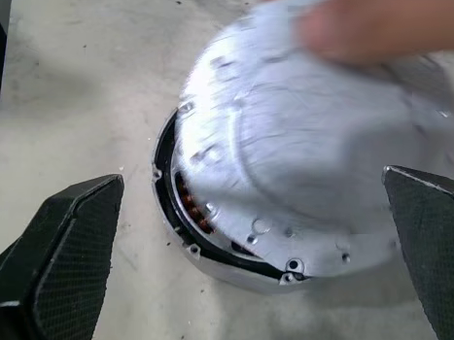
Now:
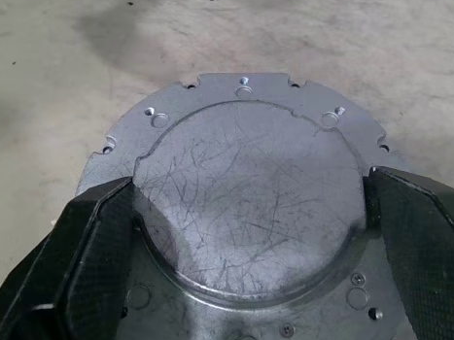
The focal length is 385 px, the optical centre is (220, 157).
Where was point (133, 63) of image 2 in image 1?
[181, 52]
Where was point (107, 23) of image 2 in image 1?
[160, 18]
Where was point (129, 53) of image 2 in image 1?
[178, 44]
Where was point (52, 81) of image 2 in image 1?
[116, 62]
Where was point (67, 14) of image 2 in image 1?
[127, 7]
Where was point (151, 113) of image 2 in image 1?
moved
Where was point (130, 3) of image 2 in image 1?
[179, 2]
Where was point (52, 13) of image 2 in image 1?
[114, 6]
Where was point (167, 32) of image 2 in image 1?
[209, 28]
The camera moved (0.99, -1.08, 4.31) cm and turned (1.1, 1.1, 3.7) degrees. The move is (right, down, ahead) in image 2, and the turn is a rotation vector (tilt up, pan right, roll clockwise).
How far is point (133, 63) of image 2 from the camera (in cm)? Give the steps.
Match in image 1: (181, 52)
Lens distortion: small
Corrected for the turn = (181, 52) rotated by (-1.1, -1.1, -3.7) degrees = (167, 63)
Shift in x = 167 - 133 = 34 px
Pixels from centre = 167 - 220 = -53 px
Depth = (focal length * move right - pixels from centre * move ahead) / shift = (385 * 0.99 - (-53) * 4.31) / 34 = (381.15 - (-228.43)) / 34 = 609.58 / 34 = 17.9 cm
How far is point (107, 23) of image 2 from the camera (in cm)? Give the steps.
Match in image 1: (160, 18)
Lens distortion: small
Corrected for the turn = (160, 18) rotated by (-1.1, -1.1, -3.7) degrees = (144, 30)
Shift in x = 144 - 107 = 37 px
Pixels from centre = 144 - 220 = -76 px
Depth = (focal length * move right - pixels from centre * move ahead) / shift = (385 * 0.99 - (-76) * 4.31) / 37 = (381.15 - (-327.56)) / 37 = 708.71 / 37 = 19.2 cm
